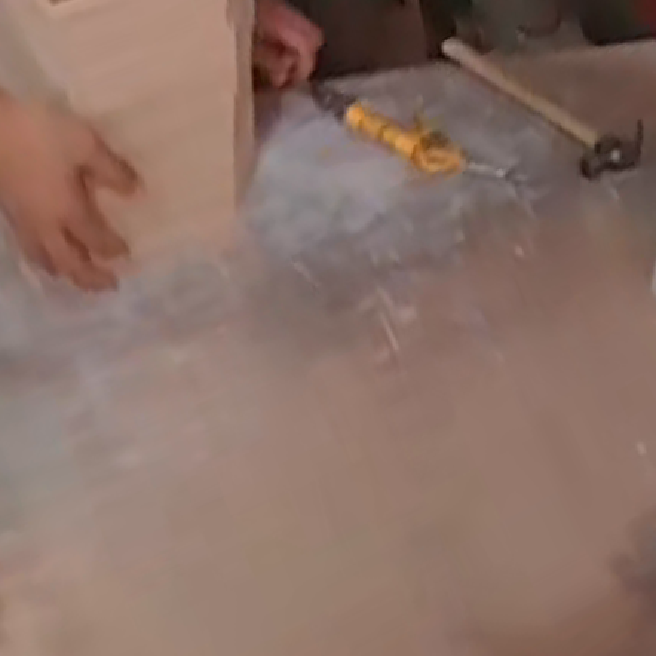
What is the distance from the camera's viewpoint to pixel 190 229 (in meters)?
1.01

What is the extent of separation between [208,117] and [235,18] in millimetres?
89

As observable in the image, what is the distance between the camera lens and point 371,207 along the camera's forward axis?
43.81 inches

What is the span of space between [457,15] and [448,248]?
124.3 cm

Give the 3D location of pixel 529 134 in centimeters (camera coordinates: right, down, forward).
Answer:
(21.0, -20.2, 123.6)

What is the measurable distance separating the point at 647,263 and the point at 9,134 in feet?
1.78

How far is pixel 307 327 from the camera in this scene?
96.8 cm

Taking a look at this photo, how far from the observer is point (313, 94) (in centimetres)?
126.1

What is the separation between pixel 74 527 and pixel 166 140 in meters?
0.33

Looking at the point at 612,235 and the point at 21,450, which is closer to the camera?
the point at 21,450

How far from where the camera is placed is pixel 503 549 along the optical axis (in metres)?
0.79

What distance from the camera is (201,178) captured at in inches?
39.75

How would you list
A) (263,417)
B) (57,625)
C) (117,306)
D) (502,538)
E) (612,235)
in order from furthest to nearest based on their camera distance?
(612,235) → (117,306) → (263,417) → (502,538) → (57,625)

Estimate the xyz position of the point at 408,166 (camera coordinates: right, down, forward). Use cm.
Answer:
(8.0, -15.9, 117.5)

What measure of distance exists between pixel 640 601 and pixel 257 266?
44.5 cm

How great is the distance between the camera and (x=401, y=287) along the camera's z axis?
101.5cm

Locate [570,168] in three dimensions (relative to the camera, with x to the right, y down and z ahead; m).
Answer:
(0.246, -0.161, 1.194)

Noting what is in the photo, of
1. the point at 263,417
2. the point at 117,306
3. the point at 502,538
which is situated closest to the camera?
the point at 502,538

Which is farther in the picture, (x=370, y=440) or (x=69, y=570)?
(x=370, y=440)

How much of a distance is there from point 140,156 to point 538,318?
0.35m

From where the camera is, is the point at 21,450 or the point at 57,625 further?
the point at 21,450

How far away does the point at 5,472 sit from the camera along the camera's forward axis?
835 mm

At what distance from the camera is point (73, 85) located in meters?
0.91
